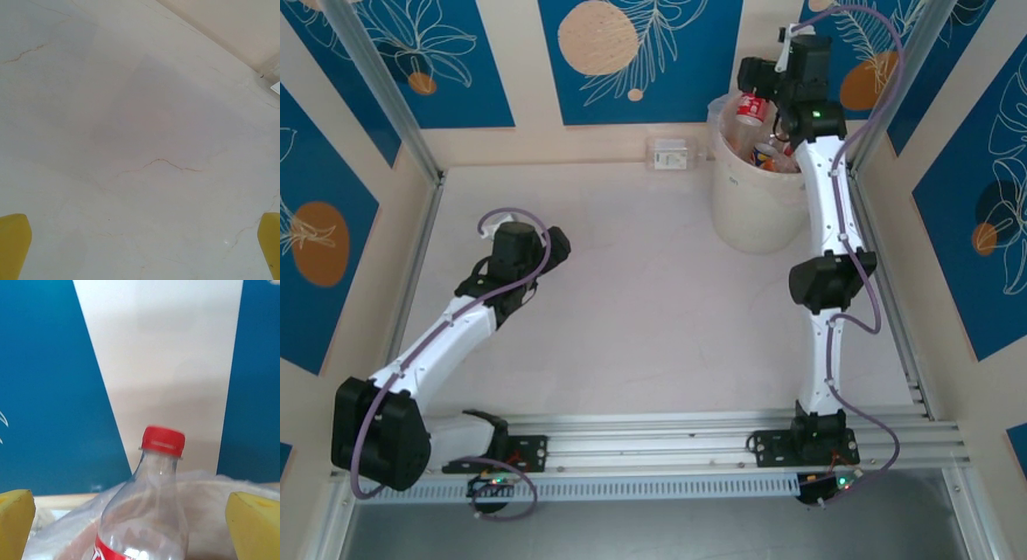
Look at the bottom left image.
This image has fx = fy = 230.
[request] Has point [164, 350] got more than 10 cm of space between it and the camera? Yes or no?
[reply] yes
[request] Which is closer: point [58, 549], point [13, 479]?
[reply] point [58, 549]
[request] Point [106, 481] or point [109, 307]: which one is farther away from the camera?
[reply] point [106, 481]
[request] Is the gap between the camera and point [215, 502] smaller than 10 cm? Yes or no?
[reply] no
